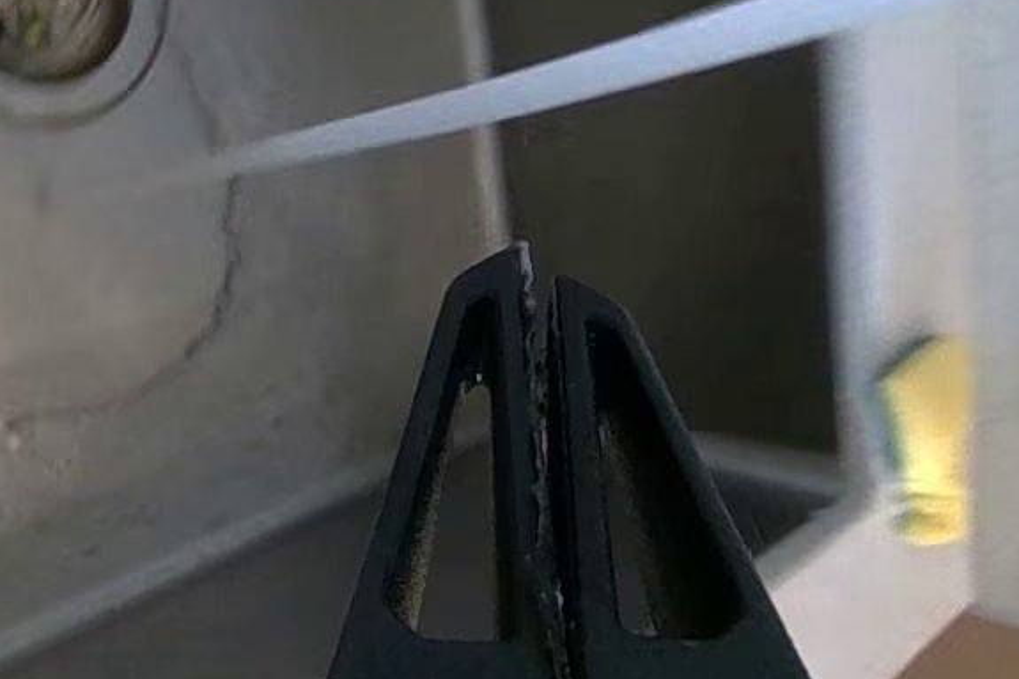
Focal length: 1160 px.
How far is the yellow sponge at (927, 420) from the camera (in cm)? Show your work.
True size ≈ 9.8 cm
Opposite edges: (923, 340), (935, 544)
Apparent size = √((935 - 923)² + (544 - 340)²) = 204 px
Depth = focal length · true size / apparent size = 1160 · 9.8 / 204 = 55.7 cm
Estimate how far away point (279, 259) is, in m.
0.583
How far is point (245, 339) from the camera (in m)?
0.576
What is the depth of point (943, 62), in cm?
54.1
